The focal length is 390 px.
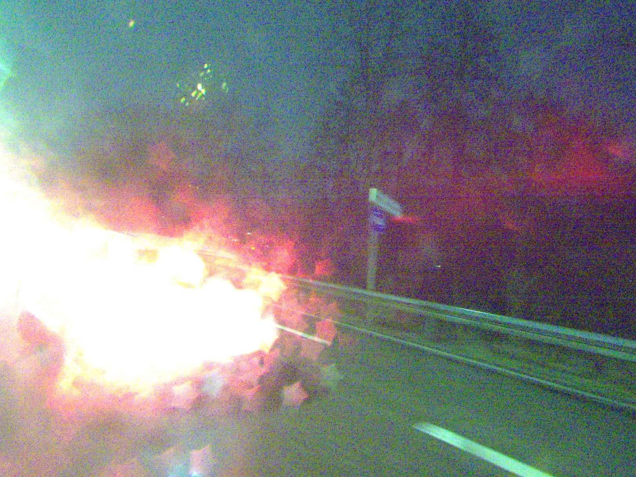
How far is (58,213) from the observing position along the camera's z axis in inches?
2239

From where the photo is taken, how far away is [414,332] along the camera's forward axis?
9.44 meters

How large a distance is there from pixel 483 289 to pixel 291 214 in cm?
2228

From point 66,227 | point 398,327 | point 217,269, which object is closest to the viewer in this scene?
point 217,269

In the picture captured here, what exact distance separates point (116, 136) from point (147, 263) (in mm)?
38599

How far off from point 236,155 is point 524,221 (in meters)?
15.9

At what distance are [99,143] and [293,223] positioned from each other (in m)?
27.3

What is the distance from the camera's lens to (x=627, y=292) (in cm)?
1046

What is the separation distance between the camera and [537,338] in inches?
261

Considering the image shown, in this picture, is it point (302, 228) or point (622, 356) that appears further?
point (302, 228)

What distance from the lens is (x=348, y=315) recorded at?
9.79 meters

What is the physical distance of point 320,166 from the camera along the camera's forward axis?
1003 inches

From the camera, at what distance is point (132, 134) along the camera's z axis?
38.3 meters

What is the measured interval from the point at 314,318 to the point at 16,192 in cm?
4727

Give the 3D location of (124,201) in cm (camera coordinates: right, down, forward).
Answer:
(-2148, -390, 4362)

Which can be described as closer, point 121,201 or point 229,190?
point 229,190

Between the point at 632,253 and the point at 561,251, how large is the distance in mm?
9367

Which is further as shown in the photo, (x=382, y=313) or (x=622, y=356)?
(x=382, y=313)

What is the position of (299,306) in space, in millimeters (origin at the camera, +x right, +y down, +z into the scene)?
(-506, 1764, 10461)

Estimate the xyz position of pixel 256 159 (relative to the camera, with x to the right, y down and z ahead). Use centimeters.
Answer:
(-359, -439, 2298)

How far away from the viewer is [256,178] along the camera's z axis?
74.0ft

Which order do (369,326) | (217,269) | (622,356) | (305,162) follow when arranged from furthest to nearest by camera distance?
(305,162) > (369,326) > (622,356) > (217,269)

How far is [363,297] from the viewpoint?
934 cm
